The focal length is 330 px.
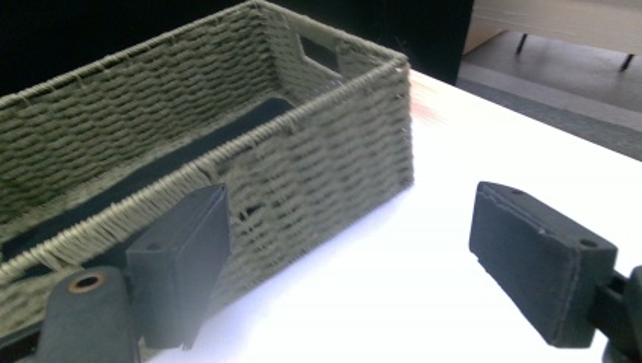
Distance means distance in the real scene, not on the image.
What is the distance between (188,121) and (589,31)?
1387 mm

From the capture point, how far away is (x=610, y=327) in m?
0.062

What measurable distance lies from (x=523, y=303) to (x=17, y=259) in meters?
0.205

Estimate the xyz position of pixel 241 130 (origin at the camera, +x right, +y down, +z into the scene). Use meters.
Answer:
(-0.095, -0.061, 0.398)

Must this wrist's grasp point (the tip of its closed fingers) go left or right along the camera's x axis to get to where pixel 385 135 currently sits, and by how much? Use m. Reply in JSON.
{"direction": "right", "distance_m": 0.040}

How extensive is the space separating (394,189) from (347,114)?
0.316ft

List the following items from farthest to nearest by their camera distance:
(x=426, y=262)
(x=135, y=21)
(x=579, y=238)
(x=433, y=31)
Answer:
(x=433, y=31)
(x=135, y=21)
(x=426, y=262)
(x=579, y=238)

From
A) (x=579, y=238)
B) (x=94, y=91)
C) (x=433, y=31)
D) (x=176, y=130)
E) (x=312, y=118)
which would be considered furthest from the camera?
(x=433, y=31)

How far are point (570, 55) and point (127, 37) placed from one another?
6.096ft

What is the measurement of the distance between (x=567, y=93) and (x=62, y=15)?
1.806 m

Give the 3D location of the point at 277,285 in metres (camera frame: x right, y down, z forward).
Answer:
(-0.033, 0.080, 0.253)

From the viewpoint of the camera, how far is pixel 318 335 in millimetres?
221

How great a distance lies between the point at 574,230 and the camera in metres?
0.070

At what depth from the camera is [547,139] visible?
0.324 meters

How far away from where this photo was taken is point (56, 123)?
34.5 centimetres

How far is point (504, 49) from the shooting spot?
1.694 meters

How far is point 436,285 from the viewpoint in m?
0.228

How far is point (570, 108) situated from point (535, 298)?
5.192 ft

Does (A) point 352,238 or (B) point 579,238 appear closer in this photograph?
(B) point 579,238

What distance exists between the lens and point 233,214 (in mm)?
207

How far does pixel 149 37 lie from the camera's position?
1.044 meters

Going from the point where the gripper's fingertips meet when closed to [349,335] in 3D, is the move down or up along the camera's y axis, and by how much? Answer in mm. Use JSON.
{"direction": "down", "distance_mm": 95}

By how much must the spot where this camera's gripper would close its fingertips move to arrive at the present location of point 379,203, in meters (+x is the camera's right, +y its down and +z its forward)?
(0.042, 0.013, 0.171)

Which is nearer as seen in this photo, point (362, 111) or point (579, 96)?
point (362, 111)

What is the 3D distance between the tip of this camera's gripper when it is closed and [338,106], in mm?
112

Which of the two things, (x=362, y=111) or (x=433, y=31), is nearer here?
(x=362, y=111)

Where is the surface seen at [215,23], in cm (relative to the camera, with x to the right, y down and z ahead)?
(-12.2, -18.4, 38.2)
